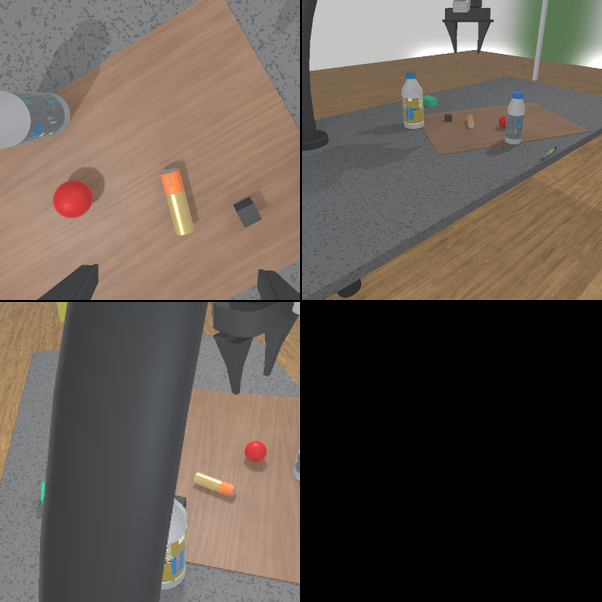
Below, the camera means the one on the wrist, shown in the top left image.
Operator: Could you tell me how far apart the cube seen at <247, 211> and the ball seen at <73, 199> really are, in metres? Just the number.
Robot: 0.180
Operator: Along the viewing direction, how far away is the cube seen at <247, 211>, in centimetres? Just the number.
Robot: 31.0
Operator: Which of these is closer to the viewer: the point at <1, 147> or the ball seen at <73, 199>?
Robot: point at <1, 147>
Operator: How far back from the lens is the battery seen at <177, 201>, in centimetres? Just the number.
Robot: 31.7
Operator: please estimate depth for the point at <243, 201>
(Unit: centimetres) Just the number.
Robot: 32.5
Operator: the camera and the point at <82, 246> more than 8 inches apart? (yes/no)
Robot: yes
